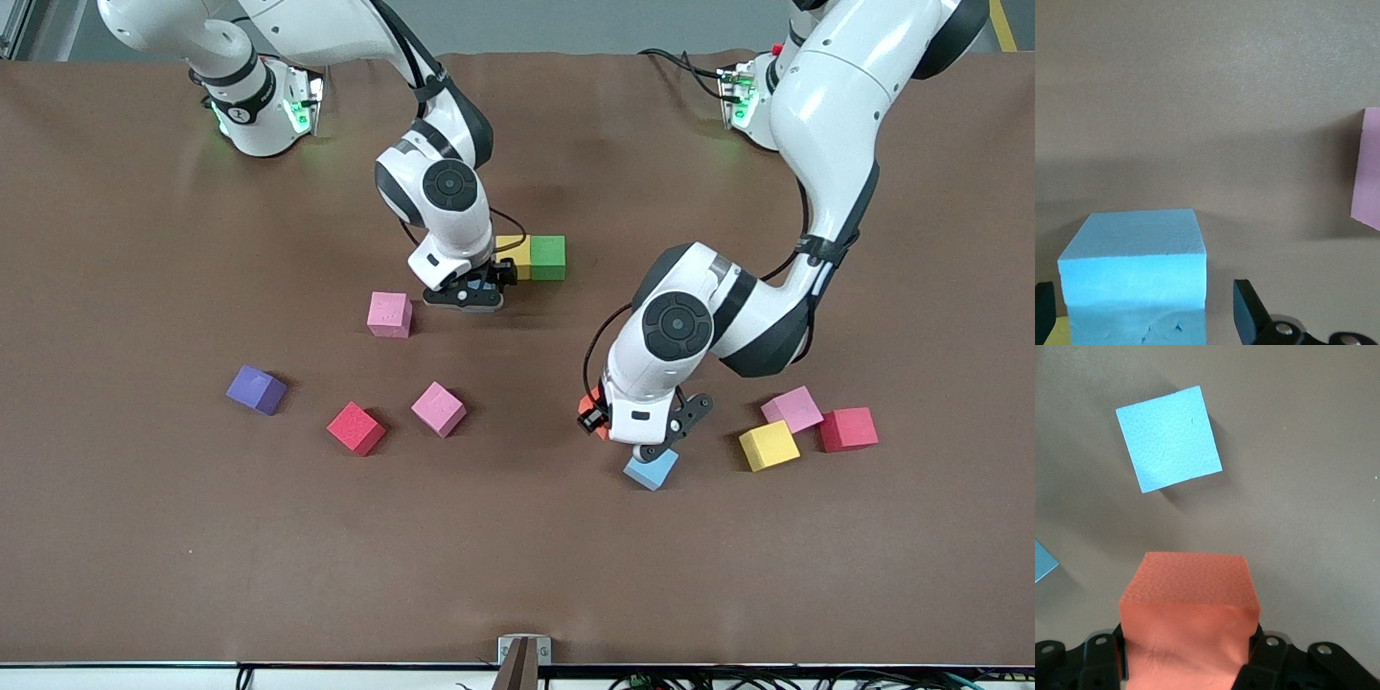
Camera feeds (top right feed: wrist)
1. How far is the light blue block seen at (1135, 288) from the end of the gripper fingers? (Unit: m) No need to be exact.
0.05
